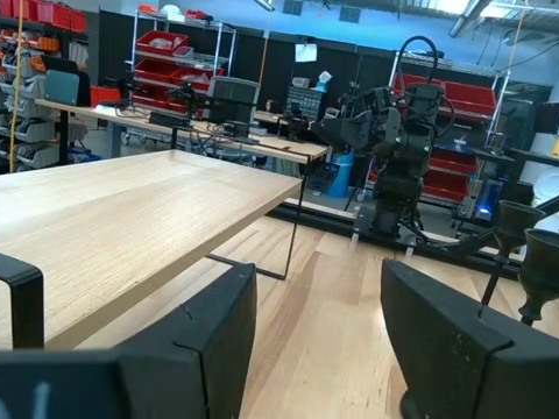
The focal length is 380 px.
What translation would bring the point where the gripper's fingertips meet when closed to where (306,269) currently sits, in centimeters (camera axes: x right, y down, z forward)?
(3.0, 7.2, 46.7)

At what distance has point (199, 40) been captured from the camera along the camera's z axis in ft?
15.593

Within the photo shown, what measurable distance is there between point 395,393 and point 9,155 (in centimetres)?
299.0

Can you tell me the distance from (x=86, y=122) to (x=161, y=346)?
3280 millimetres

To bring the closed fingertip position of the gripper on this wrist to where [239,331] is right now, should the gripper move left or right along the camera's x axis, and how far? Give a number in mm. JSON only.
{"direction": "left", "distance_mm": 21}

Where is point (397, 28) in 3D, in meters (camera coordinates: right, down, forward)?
(1.349, -2.063, 4.261)

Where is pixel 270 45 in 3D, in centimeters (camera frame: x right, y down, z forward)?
(-10.4, -200.9, 464.1)

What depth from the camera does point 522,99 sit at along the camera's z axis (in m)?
4.045

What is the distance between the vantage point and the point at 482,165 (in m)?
3.892

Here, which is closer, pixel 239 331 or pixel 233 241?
pixel 239 331

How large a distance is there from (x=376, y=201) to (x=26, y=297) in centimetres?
66.6

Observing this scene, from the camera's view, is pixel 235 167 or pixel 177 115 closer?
pixel 235 167

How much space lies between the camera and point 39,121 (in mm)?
2544

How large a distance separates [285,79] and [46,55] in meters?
2.856

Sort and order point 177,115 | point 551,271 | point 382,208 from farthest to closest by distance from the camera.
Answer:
point 177,115
point 382,208
point 551,271

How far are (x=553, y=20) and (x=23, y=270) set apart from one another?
5197 millimetres

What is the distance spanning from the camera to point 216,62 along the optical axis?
4714 mm

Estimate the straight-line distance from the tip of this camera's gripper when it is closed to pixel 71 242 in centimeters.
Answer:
16.5

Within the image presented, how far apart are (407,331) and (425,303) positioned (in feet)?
0.043

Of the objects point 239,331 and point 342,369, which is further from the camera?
point 342,369

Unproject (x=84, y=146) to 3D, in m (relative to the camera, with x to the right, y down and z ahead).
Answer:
(-1.602, -0.521, 3.122)

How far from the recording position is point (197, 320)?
0.229ft

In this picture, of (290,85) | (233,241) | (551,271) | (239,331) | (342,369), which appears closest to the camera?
(239,331)

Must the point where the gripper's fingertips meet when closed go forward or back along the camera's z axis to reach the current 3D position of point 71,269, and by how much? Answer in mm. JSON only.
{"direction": "forward", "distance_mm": 76}

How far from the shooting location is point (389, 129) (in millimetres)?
558

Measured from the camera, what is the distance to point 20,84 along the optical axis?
7.618ft

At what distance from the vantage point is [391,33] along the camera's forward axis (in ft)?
14.059
